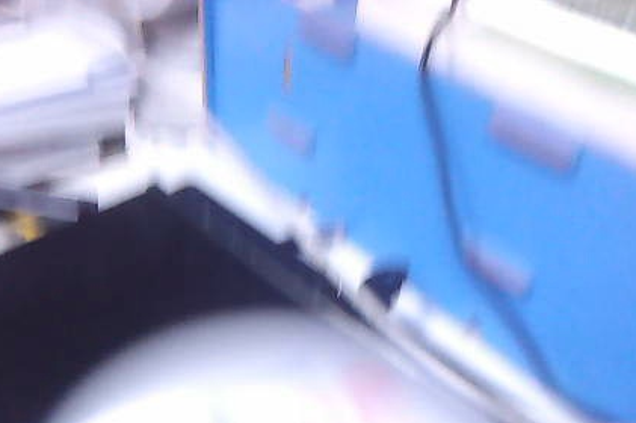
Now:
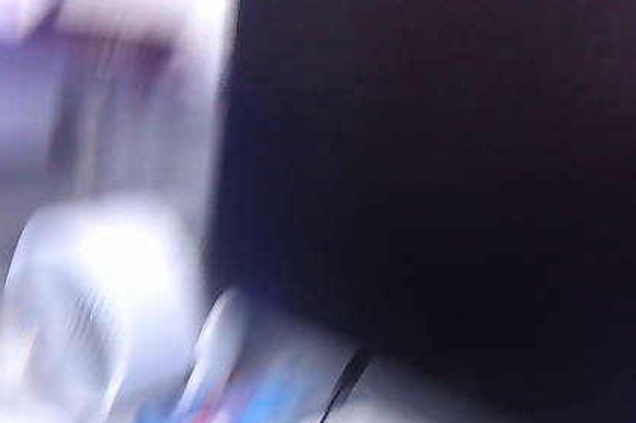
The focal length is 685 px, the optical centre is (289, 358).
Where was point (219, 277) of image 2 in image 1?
out of view
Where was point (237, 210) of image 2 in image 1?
out of view
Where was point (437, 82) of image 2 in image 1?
out of view
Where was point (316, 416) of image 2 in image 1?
out of view
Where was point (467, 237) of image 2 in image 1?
out of view
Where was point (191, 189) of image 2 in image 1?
out of view
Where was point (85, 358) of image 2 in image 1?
out of view
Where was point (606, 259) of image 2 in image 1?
out of view
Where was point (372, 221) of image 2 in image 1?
out of view
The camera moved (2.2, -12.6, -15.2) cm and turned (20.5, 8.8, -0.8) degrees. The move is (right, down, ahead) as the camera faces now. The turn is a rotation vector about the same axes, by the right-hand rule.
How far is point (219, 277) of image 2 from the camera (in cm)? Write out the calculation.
Match in image 1: out of view, so can't triangulate
Estimated depth ≈ 60.1 cm
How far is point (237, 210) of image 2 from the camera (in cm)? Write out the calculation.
Match in image 1: out of view, so can't triangulate
Estimated depth ≈ 56.6 cm
